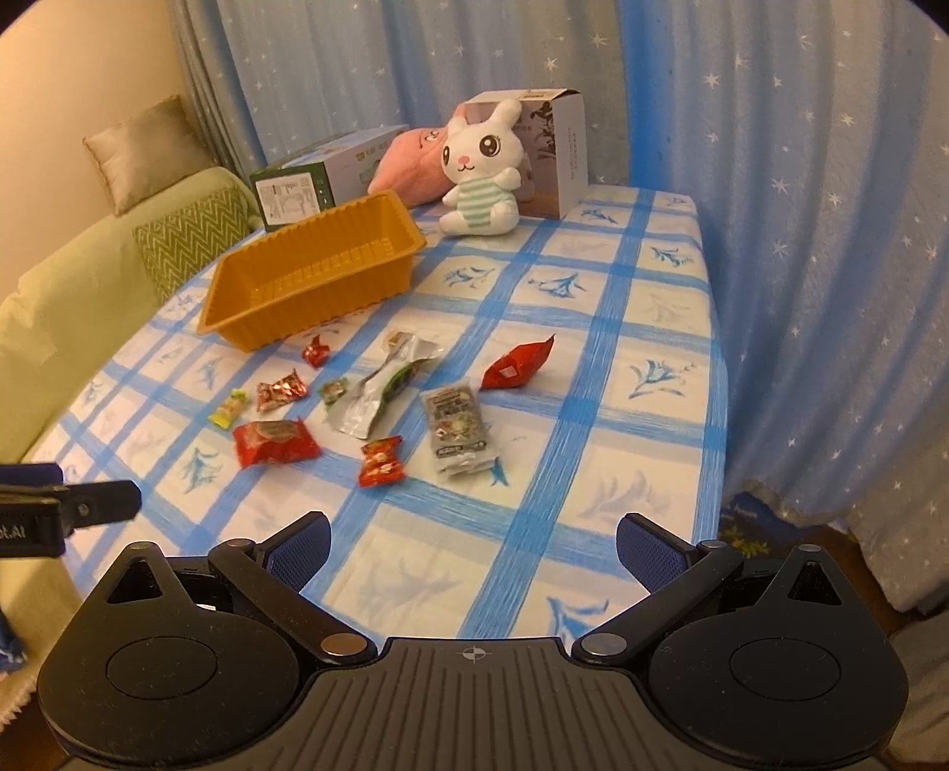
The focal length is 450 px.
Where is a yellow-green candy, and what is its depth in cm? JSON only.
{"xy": [230, 410], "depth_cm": 39.7}
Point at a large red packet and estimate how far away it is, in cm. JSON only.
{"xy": [276, 442], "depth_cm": 33.2}
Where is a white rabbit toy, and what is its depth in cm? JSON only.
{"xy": [484, 172], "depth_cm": 51.2}
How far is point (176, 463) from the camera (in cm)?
37.0
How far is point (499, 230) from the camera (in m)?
0.548
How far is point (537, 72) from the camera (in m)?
0.591
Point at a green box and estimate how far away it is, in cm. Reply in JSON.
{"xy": [303, 184], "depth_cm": 64.5}
